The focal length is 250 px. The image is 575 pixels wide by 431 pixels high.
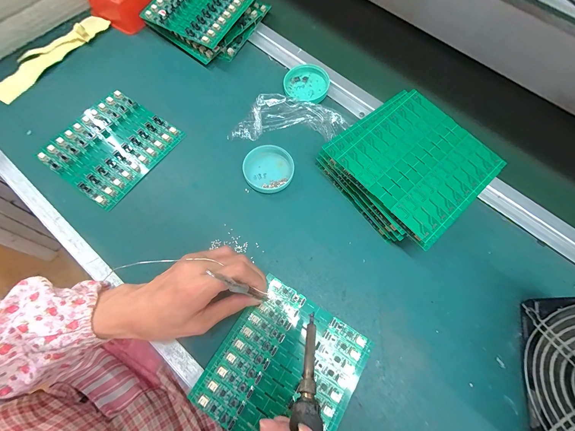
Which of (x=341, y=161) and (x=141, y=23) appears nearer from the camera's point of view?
(x=341, y=161)

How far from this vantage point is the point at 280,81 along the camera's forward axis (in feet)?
1.249

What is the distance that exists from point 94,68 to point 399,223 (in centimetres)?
48.7

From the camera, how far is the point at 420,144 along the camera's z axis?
287 mm

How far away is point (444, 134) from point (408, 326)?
222 mm

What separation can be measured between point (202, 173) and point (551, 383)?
0.426m

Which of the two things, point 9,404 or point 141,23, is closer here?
point 9,404

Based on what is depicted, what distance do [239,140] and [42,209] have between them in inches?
9.83

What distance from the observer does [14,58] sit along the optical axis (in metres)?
0.377

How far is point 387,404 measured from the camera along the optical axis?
24.8 cm

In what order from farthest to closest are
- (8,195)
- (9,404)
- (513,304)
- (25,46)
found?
(8,195), (25,46), (513,304), (9,404)

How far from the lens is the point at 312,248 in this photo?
30.1 centimetres

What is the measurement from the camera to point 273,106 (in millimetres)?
360

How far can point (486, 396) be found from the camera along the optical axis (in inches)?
9.93

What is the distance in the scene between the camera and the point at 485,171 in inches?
10.94

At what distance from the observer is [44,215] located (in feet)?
0.972

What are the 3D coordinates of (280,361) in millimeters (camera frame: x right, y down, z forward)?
(-7, 150, 256)

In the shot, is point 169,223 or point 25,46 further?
point 25,46

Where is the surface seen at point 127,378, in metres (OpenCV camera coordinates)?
(-0.221, 0.224, 0.344)

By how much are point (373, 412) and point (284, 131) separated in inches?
13.59

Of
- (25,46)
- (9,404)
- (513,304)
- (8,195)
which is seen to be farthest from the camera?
(8,195)

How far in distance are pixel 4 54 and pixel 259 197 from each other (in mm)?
453

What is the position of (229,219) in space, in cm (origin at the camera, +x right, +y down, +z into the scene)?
(-7.1, 0.4, 30.9)
